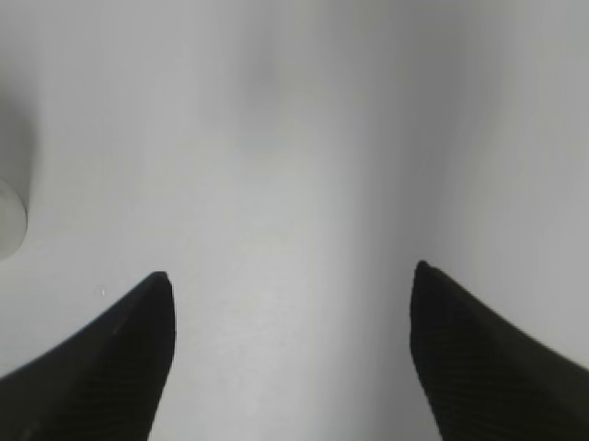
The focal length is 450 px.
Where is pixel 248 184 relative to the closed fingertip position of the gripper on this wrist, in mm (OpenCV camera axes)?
(-25, -36, 128)

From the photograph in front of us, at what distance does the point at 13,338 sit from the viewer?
0.887 ft

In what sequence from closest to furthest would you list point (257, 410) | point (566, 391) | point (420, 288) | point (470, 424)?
point (566, 391) < point (470, 424) < point (420, 288) < point (257, 410)

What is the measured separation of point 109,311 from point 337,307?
0.179 m

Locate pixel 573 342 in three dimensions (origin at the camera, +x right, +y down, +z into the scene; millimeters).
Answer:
(156, 78, 256)

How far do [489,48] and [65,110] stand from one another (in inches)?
8.87

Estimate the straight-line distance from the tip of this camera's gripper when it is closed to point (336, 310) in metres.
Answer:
0.145

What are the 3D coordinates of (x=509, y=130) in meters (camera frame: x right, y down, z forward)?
(0.112, -0.038, 0.238)

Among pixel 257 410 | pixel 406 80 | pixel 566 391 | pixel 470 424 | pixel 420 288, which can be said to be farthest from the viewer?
pixel 257 410

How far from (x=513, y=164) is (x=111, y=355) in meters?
0.223

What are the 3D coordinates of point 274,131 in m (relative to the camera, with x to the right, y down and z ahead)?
(-0.012, -0.039, 0.244)

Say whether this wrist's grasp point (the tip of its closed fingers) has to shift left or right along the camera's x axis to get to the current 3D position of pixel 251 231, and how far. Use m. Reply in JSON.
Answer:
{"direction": "left", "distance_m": 0.024}

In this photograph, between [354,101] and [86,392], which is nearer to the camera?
[86,392]

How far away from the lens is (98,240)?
0.258 meters

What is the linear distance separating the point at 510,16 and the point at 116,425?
243 millimetres

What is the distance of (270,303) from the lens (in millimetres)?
260

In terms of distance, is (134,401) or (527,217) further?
(527,217)

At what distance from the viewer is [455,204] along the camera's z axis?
0.246 metres

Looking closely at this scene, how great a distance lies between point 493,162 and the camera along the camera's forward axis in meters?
0.242

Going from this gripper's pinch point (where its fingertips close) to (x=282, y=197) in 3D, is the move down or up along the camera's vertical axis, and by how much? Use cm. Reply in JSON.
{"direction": "up", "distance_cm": 2.9}

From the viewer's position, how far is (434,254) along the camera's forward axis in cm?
25.1

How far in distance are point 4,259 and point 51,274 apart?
28 mm

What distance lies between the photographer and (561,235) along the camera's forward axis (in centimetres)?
24.7

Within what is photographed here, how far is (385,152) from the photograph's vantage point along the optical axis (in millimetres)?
243

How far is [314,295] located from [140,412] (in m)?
0.168

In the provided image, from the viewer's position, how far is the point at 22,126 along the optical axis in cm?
24.9
